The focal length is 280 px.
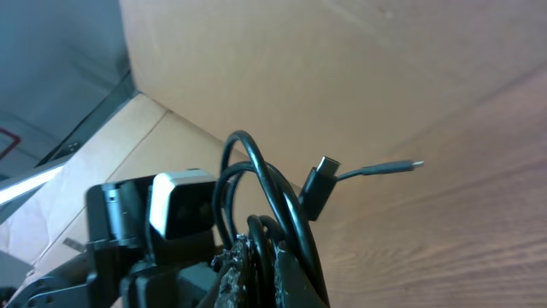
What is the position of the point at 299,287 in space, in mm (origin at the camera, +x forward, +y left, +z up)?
(62, -6, -30)

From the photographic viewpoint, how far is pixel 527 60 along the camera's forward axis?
0.398m

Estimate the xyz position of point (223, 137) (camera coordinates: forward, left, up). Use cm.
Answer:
(103.3, 17.8, 5.7)

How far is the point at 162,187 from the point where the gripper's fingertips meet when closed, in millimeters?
121

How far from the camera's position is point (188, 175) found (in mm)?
203

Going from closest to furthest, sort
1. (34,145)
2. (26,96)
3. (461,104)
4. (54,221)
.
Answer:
(461,104) < (54,221) < (26,96) < (34,145)

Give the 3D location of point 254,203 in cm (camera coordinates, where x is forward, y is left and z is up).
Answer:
(105.4, 6.5, -19.2)

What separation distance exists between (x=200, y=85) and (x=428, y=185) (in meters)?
0.645

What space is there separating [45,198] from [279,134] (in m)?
0.872

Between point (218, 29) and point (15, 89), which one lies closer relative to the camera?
point (218, 29)

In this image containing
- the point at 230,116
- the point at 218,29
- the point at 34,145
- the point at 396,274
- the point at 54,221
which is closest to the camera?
the point at 396,274

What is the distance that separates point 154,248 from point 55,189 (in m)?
1.057

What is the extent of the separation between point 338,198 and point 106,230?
690mm

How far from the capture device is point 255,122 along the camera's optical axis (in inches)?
33.43

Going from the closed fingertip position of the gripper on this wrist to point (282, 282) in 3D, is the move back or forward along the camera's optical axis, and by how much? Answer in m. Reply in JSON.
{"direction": "back", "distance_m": 0.031}

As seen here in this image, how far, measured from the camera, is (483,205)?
0.366 metres

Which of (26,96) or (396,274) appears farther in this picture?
(26,96)

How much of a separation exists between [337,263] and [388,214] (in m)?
0.182

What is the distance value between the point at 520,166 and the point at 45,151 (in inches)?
156.63

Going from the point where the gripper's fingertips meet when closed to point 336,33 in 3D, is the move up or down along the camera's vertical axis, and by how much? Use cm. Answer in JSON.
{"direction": "up", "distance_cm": 24.8}

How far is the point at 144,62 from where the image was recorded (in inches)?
34.30

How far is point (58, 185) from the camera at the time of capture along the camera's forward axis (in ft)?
3.297

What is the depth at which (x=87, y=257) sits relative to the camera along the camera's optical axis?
24.6 cm

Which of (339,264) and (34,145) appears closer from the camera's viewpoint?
(339,264)

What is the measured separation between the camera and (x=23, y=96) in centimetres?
273.2

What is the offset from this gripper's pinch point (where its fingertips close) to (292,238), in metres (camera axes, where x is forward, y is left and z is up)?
(0.002, -0.008, 0.005)

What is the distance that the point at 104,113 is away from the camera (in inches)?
133.60
